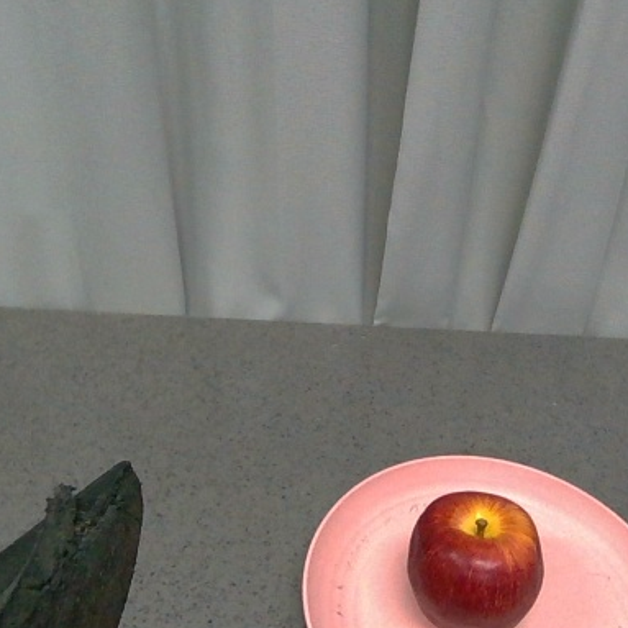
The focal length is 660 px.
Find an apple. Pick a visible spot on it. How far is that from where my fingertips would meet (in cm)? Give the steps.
Where the fingertips would meet: pixel (412, 483), depth: about 10.2 cm
Apple: pixel (473, 563), depth: about 35.0 cm
Forward = object depth - fingertip depth = 35.0 - 10.2 = 24.8 cm
Right of the fingertips: about 5.7 cm
Down from the fingertips: about 8.8 cm
Distance = sqrt(forward^2 + right^2 + down^2) = sqrt(24.8^2 + 5.7^2 + 8.8^2) = 26.9 cm
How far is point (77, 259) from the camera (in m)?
0.672
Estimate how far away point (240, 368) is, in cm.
62.1
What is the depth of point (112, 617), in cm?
8.9
